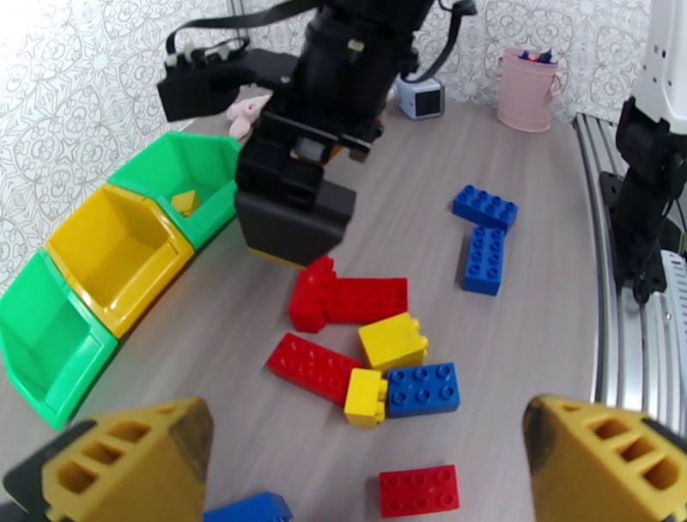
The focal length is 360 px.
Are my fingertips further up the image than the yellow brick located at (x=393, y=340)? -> No
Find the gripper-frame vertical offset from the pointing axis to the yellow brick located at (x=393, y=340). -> Down: 82 mm
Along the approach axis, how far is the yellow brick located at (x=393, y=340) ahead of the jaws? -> 127 mm
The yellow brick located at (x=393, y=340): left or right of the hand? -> Right
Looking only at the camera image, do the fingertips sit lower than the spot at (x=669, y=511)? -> No
